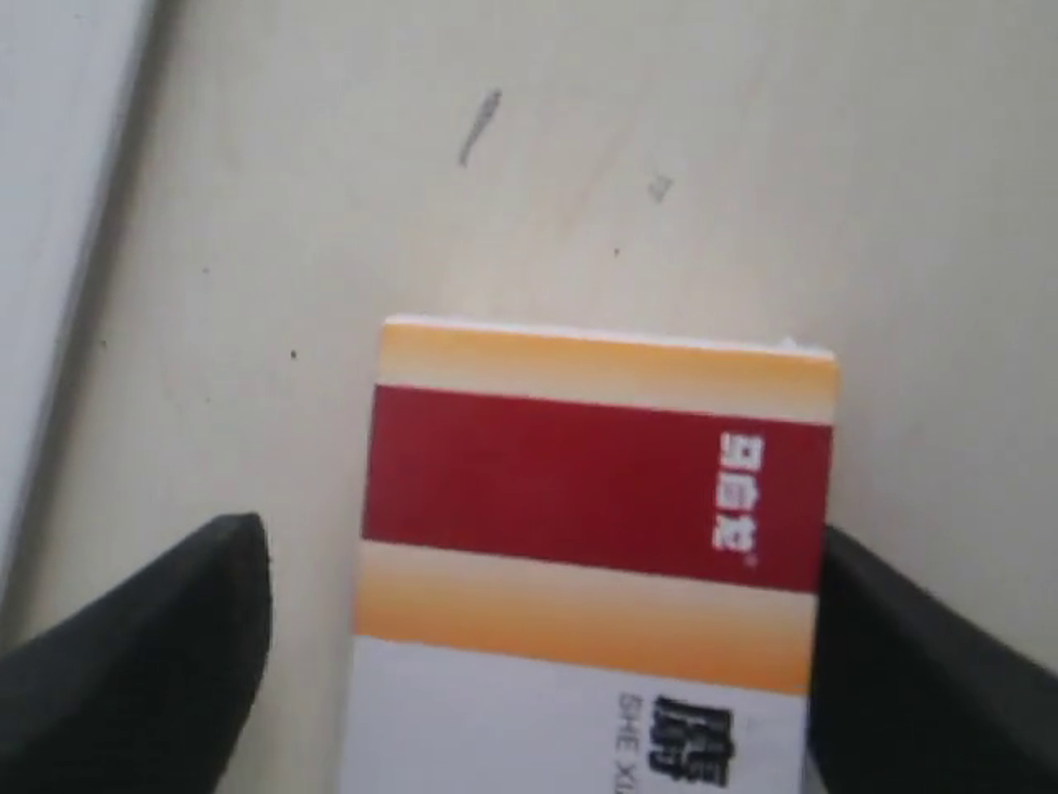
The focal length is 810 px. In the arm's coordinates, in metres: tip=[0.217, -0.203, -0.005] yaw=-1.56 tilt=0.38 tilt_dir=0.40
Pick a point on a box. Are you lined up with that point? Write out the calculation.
Box: at (595, 548)
Spot straight below the gripper: (537, 577)
Gap right in the picture ≈ 0.010 m
Gap up in the picture ≈ 0.010 m
Picture right, in the arm's axes = (cos(yaw), sin(yaw)) = (cos(-1.56), sin(-1.56)) = (0.011, -1.000)
Picture up, in the arm's axes = (-sin(yaw), cos(yaw)) = (1.000, 0.011)
Move = gap right × picture right + gap up × picture up = 0.010 × (0.011, -1.000) + 0.010 × (1.000, 0.011) = (0.010, -0.010) m
Goal = tip + move = (0.217, -0.203) + (0.010, -0.010) = (0.227, -0.213) m
Distance to move = √(0.010² + (-0.010)²) = 0.014 m
Lined up (within 0.02 m)? 0.014 < 0.02, so yes
